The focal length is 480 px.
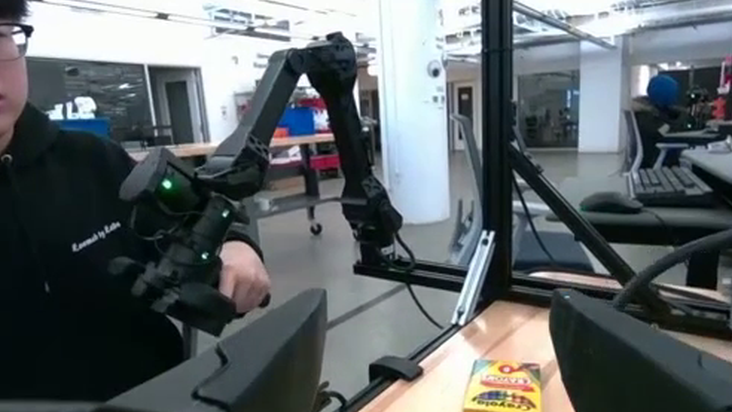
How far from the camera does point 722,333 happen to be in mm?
548

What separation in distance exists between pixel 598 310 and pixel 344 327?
8.723 ft

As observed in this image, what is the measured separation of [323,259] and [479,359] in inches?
136.17

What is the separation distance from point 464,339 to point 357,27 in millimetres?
5184

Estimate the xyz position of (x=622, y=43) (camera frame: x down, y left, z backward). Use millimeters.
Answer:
(-1686, -2671, -4909)

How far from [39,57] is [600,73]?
5.365 m

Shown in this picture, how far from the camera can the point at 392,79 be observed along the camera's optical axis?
14.209ft

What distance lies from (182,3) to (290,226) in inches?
101.51

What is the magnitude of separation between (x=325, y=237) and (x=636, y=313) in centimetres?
415.2

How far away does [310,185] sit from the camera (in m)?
4.717

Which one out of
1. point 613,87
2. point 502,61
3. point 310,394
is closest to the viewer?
point 310,394

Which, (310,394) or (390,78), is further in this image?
(390,78)

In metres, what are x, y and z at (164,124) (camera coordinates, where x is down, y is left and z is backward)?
(-0.856, 2.112, -5.216)

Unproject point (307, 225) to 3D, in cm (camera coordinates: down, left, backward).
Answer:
(21.1, 62.3, -522.5)

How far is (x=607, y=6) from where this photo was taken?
4898 mm

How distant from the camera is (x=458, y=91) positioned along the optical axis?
16.307 ft

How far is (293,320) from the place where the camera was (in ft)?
0.285

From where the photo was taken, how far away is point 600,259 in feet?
2.034

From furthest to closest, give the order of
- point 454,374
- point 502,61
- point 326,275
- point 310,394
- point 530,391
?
1. point 326,275
2. point 502,61
3. point 454,374
4. point 530,391
5. point 310,394

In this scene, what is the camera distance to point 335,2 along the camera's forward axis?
5240 millimetres

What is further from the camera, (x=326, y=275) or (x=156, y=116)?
(x=156, y=116)

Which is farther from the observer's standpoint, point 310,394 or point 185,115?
point 185,115

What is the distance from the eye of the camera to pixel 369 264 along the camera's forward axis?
0.879m
